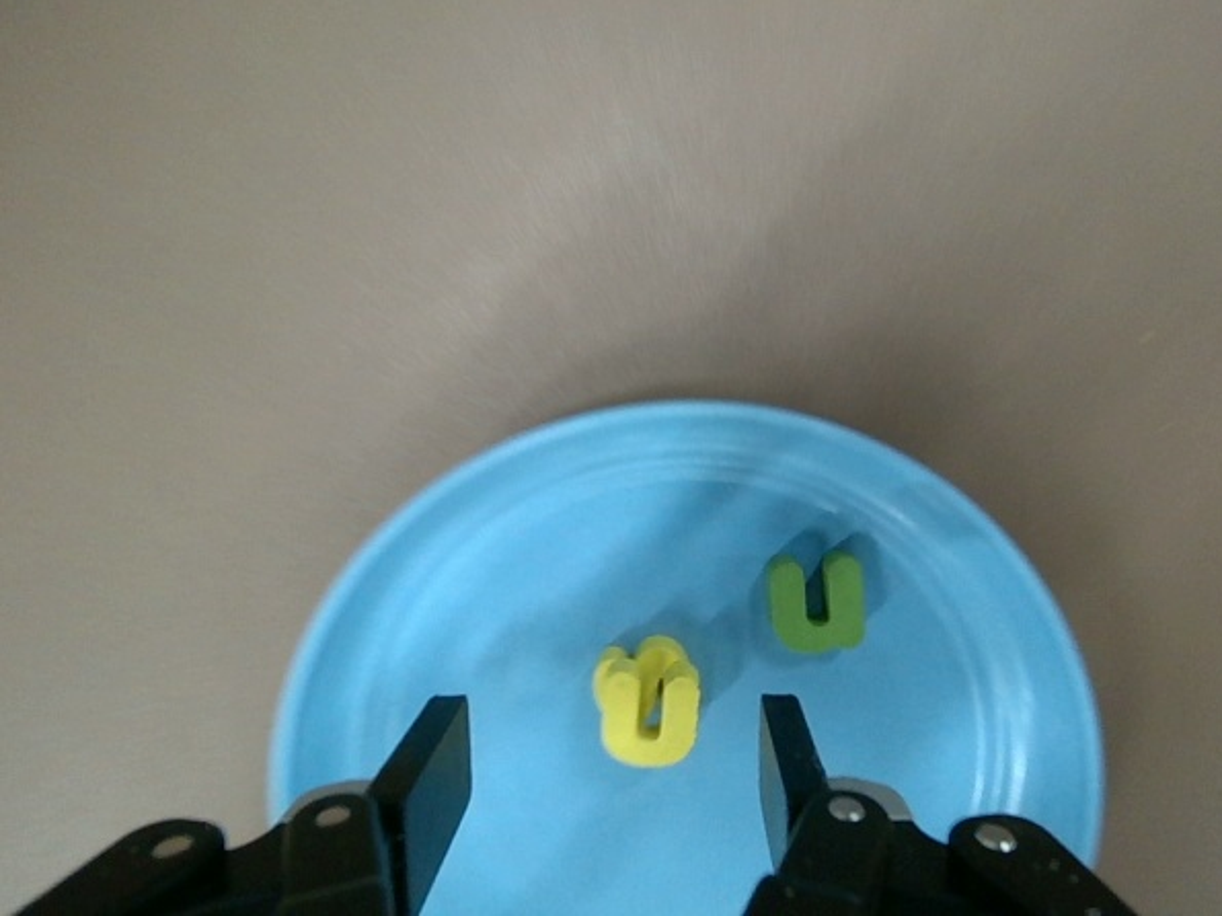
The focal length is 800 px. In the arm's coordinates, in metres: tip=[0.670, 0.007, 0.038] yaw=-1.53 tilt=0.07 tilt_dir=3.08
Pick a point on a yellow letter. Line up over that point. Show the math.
Yellow letter: pixel (650, 701)
Going straight down, the gripper lands at: (621, 674)
Offset right in the picture ≈ 0.007 m
Offset up in the picture ≈ -0.008 m
Picture right, in the arm's axes = (cos(yaw), sin(yaw)) = (cos(-1.53), sin(-1.53)) = (0.041, -0.999)
Picture up, in the arm's axes = (-sin(yaw), cos(yaw)) = (0.999, 0.041)
Move = offset right · picture right + offset up · picture up = 0.007 · (0.041, -0.999) + (-0.008) · (0.999, 0.041) = (-0.008, -0.007) m
Goal = tip + move = (0.670, 0.007) + (-0.008, -0.007) = (0.662, 0.000) m
Length of the move = √((-0.008)² + (-0.007)²) = 0.011 m
Lined up before the move (within 0.02 m)? 0.011 < 0.02, so yes
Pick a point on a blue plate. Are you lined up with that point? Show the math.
Blue plate: pixel (411, 588)
Going straight down, the gripper lands at: (621, 674)
Offset right in the picture ≈ -0.050 m
Offset up in the picture ≈ 0.022 m
Picture right, in the arm's axes = (cos(yaw), sin(yaw)) = (cos(-1.53), sin(-1.53)) = (0.041, -0.999)
Picture up, in the arm's axes = (-sin(yaw), cos(yaw)) = (0.999, 0.041)
Move = offset right · picture right + offset up · picture up = -0.050 · (0.041, -0.999) + 0.022 · (0.999, 0.041) = (0.020, 0.051) m
Goal = tip + move = (0.670, 0.007) + (0.020, 0.051) = (0.690, 0.058) m
Length of the move = √(0.020² + 0.051²) = 0.055 m
Lined up (within 0.02 m)? 0.055 ≥ 0.02, so no
